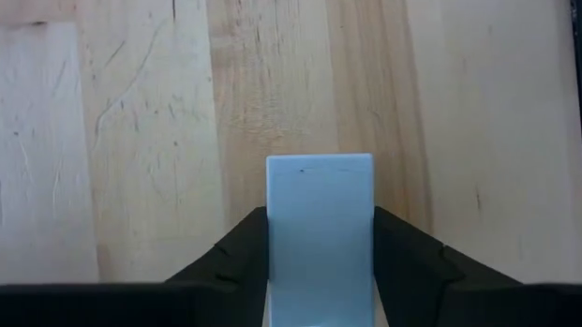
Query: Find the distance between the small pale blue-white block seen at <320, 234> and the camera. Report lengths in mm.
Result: 90 mm
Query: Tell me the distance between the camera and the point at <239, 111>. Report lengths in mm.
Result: 105 mm
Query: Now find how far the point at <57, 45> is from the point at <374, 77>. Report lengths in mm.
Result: 108 mm
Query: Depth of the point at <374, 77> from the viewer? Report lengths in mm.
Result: 107 mm
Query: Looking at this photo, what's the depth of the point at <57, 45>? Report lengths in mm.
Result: 101 mm
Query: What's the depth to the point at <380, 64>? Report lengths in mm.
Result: 107 mm
